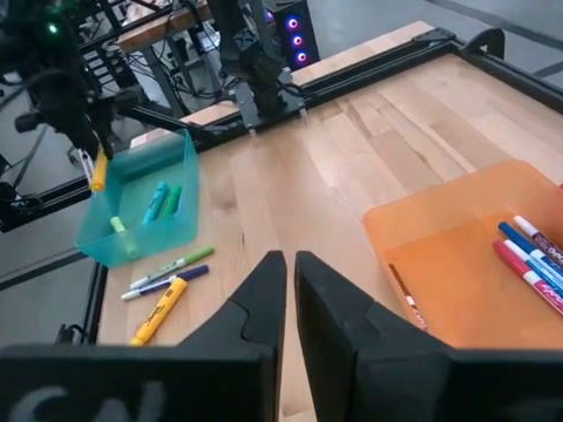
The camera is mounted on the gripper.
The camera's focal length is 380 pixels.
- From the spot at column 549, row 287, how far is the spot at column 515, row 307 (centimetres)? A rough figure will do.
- Approximately 3 cm.
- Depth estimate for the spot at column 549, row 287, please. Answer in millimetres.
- Approximately 375 mm.
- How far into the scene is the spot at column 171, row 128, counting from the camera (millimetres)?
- Approximately 760 mm.
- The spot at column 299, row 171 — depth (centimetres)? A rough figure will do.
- Approximately 64 cm.
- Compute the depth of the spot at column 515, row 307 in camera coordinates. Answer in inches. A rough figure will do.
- Approximately 15 in.
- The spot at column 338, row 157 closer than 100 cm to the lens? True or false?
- True.
